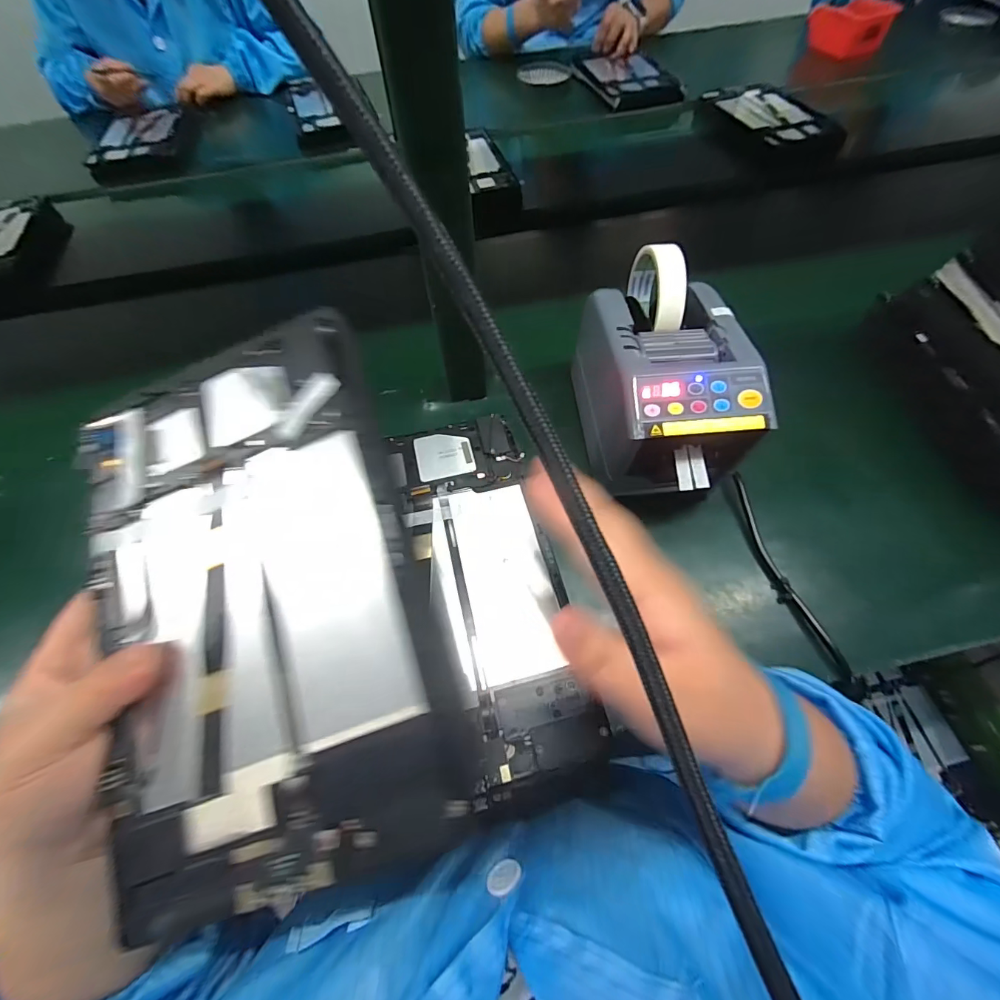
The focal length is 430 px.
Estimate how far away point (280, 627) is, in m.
0.185
